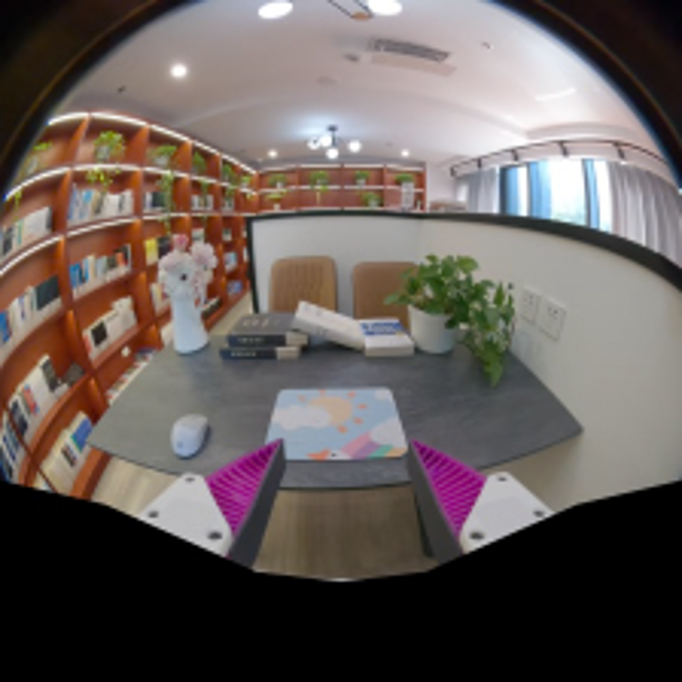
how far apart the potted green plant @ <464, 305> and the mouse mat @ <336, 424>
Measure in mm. 441mm
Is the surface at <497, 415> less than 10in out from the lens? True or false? false
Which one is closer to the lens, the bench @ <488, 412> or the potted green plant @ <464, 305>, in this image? the bench
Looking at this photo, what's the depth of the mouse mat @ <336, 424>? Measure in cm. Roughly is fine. 50cm
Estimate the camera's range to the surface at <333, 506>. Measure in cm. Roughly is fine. 106cm
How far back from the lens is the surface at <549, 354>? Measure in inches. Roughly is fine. 22in
